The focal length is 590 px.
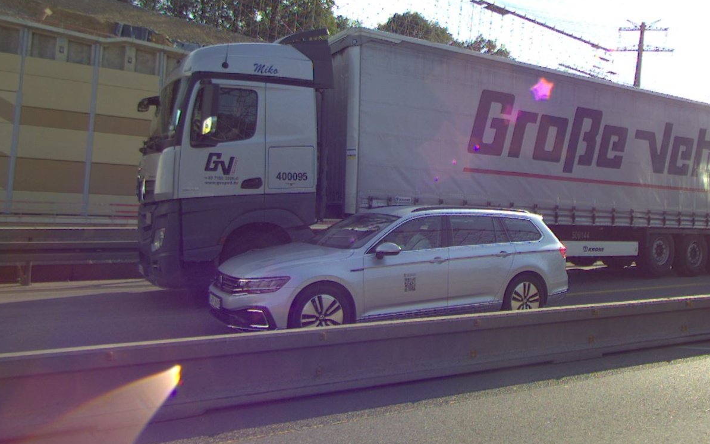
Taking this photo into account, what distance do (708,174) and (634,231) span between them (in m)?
2.76

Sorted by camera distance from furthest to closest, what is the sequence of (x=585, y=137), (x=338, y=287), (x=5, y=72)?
(x=5, y=72) → (x=585, y=137) → (x=338, y=287)

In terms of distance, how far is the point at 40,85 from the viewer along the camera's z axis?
151ft

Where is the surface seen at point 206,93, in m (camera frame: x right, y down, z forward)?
(-1.96, -1.65, 7.88)

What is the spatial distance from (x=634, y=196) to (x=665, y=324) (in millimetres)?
6417

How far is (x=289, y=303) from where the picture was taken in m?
5.92

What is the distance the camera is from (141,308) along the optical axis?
7.99 meters

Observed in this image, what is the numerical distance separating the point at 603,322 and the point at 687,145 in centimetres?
907

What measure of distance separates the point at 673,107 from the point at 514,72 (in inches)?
192

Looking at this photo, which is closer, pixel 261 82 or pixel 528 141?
pixel 261 82

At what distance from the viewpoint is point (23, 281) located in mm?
10024

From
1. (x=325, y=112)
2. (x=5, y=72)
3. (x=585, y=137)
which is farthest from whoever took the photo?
(x=5, y=72)

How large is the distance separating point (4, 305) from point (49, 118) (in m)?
43.4

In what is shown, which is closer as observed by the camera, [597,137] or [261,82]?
[261,82]

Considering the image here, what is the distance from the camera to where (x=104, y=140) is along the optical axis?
1886 inches

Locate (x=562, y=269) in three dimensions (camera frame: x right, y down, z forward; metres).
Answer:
(2.79, 0.61, 7.68)

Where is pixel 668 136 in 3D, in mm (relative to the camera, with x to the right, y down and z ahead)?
(7110, -1850, 12795)

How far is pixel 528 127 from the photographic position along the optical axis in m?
10.7

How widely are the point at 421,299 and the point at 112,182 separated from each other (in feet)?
151

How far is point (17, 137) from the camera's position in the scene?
45.1 metres

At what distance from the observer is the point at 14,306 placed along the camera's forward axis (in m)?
7.89

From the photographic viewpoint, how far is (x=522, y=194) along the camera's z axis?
1074cm

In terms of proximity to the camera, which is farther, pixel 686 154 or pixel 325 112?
pixel 686 154
